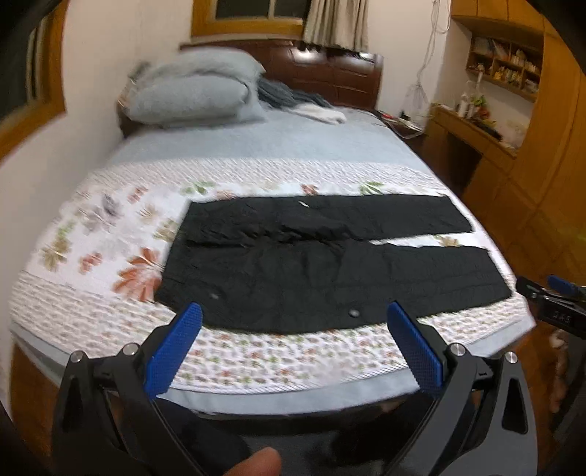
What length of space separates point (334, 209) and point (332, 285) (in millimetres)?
264

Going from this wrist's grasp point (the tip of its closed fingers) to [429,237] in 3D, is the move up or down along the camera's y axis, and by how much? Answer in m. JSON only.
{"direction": "up", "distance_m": 0.045}

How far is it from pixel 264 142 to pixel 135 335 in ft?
3.09

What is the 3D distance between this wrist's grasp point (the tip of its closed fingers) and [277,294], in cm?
30.0

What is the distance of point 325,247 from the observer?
1.720 feet

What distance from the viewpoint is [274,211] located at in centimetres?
61.0

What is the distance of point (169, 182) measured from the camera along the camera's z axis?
69.1cm

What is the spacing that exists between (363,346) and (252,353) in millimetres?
203

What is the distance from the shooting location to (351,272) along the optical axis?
1.553ft

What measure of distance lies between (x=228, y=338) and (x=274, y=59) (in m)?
2.00

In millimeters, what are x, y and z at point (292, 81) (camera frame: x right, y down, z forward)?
(-18, -1347, 1554)

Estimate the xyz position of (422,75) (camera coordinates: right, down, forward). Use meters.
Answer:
(1.325, -1.721, 1.569)

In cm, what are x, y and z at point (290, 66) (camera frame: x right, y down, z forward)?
(-3.7, -146.8, 147.4)

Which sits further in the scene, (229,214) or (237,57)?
(237,57)

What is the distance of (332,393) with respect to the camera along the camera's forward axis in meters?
0.32

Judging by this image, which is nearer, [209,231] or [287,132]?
[209,231]

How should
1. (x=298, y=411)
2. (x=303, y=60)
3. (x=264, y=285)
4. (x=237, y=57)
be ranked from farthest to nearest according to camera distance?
(x=303, y=60) > (x=237, y=57) > (x=264, y=285) > (x=298, y=411)

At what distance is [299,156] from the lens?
90.9 centimetres

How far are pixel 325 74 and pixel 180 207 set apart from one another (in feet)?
5.68

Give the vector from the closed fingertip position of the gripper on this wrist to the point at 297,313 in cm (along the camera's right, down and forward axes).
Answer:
(0.6, 9.8, 26.8)

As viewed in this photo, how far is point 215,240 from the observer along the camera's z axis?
50.8cm

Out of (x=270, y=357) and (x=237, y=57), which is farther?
(x=237, y=57)

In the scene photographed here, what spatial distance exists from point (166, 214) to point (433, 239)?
797 millimetres

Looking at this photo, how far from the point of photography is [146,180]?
0.69 metres

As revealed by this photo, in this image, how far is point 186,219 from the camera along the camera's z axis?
1.827 ft

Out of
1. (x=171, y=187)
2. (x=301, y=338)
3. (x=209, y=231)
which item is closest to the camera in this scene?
(x=301, y=338)

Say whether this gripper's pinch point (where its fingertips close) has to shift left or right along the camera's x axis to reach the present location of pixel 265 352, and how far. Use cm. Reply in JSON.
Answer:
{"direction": "left", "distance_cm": 5.0}
